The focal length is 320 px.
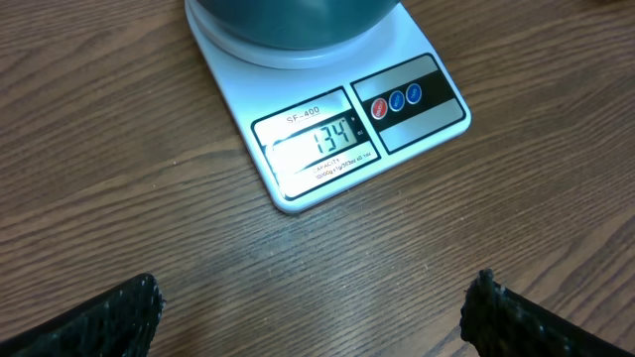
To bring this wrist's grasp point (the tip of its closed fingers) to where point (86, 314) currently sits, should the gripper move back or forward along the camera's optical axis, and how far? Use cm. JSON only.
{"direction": "back", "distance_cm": 2.9}

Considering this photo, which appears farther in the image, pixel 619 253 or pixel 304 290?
pixel 619 253

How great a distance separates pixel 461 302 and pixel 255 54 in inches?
8.04

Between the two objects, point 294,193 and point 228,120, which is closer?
point 294,193

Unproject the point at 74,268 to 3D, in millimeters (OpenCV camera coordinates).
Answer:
(-142, 52, 186)

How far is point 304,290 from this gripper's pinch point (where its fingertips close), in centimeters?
10.4

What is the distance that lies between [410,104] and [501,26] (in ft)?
0.453

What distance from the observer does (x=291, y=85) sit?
21.3cm

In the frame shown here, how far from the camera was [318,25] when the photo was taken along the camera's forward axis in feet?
0.557

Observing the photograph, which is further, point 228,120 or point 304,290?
point 228,120

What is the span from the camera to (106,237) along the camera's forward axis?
0.193m

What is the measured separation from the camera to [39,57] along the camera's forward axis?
0.227 metres

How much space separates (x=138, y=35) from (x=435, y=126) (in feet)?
0.749

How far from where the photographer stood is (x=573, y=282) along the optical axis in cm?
21.1

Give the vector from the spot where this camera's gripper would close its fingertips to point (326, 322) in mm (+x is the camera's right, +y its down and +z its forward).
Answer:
(6, 51, 94)

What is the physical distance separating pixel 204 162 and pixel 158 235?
0.177ft

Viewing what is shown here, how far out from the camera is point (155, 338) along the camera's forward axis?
178mm

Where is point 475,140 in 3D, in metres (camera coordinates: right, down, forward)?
(0.116, -0.029, 0.238)

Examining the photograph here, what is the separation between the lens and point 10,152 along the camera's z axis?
8.03 inches

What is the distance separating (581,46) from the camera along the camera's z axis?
279mm

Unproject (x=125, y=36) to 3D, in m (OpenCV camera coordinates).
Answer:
(-0.145, -0.108, 0.239)

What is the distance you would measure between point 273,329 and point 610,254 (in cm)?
23.2

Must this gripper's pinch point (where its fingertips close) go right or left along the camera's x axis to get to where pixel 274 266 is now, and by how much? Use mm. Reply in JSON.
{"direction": "left", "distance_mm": 26}

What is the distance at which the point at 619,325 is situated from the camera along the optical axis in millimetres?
204

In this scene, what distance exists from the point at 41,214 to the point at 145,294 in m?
0.162
